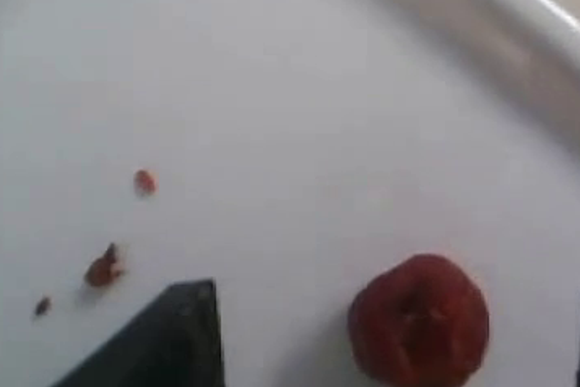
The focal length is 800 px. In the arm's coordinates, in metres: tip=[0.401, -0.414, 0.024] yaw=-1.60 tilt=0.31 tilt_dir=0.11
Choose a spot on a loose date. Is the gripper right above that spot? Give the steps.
Loose date: at (419, 324)
Going straight down, the gripper lands at: (404, 304)
Offset right in the picture: about 0.002 m
Offset up in the picture: about -0.004 m
Picture right, in the arm's axes = (cos(yaw), sin(yaw)) = (cos(-1.60), sin(-1.60)) = (-0.029, -1.000)
Picture up, in the arm's axes = (-sin(yaw), cos(yaw)) = (1.000, -0.029)
Move = offset right * picture right + offset up * picture up = 0.002 * (-0.029, -1.000) + (-0.004) * (1.000, -0.029) = (-0.004, -0.002) m
Goal = tip + move = (0.401, -0.414) + (-0.004, -0.002) = (0.397, -0.416) m
Distance to move = sqrt((-0.004)^2 + (-0.002)^2) = 0.004 m
Lined up (within 0.02 m)? 0.004 < 0.02, so yes
